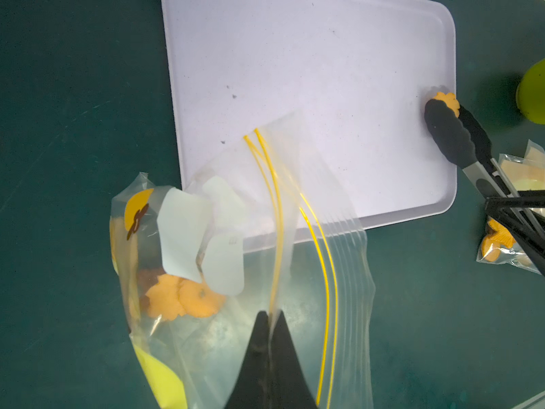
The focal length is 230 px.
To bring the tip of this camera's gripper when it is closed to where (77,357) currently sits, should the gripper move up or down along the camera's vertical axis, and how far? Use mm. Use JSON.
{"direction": "down", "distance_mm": 80}

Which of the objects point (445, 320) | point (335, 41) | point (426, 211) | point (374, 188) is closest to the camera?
point (335, 41)

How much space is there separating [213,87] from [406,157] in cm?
26.2

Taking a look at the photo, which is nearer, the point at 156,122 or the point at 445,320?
the point at 156,122

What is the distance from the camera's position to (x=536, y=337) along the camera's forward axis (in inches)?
18.47

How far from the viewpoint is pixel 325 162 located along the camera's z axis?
0.895 feet

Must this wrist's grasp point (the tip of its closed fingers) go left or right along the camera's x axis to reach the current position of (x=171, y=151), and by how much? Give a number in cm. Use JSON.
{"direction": "left", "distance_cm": 9.6}

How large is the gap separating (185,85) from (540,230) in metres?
0.385

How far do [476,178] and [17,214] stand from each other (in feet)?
1.533

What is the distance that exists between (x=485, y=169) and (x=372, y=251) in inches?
6.37

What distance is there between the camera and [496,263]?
395 millimetres

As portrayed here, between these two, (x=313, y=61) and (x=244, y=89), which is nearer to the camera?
(x=244, y=89)

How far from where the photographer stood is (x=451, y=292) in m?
0.372

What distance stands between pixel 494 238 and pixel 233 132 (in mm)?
441

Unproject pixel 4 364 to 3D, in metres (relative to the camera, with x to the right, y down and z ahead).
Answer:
(-0.221, 0.123, 0.188)

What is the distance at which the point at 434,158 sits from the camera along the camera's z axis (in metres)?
0.334

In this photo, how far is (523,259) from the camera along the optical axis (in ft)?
1.284

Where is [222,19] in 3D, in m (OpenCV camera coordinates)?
(-0.050, -0.171, 0.220)

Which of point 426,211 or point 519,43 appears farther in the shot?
point 519,43

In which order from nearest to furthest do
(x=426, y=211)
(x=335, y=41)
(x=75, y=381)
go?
(x=75, y=381) < (x=335, y=41) < (x=426, y=211)

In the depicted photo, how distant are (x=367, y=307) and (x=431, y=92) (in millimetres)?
293

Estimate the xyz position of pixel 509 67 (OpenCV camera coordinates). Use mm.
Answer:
(393, -214, 381)

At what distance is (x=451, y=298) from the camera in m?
0.373

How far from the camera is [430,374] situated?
0.370 meters

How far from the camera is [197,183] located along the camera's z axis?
8.76 inches

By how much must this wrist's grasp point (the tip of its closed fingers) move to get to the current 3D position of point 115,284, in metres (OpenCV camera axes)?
(-0.143, 0.021, 0.114)

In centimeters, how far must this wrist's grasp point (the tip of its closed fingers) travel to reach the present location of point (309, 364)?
23.8
